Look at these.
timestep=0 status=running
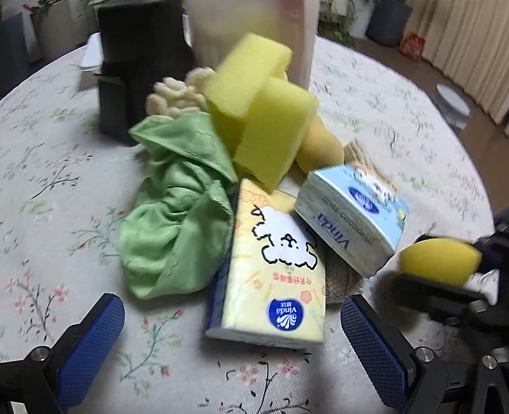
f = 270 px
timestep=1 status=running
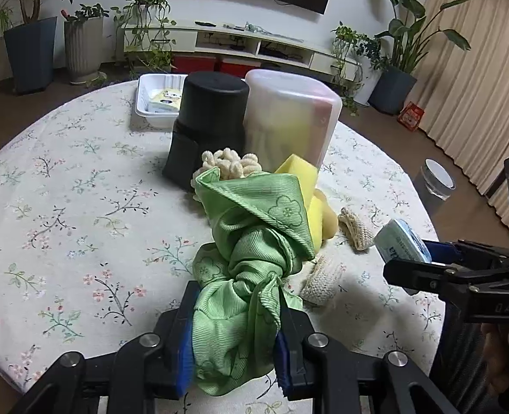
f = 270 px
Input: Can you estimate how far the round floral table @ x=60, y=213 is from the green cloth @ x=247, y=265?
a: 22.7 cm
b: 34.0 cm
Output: a
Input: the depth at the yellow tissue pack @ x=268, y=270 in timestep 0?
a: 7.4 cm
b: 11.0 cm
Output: b
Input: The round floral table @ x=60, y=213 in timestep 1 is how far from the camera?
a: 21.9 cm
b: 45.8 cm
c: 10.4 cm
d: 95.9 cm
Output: a
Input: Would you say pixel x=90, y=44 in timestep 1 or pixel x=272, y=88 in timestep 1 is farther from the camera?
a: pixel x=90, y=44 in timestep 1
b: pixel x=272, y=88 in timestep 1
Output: a
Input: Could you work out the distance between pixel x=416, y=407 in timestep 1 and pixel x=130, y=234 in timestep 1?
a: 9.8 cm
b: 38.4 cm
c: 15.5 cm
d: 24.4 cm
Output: d
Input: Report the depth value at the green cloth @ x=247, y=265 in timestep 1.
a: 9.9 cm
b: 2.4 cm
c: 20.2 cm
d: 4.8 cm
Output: a
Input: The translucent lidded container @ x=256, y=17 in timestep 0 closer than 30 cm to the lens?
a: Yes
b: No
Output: a
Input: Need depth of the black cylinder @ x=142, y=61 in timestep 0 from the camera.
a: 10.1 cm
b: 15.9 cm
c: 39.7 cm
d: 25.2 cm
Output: b
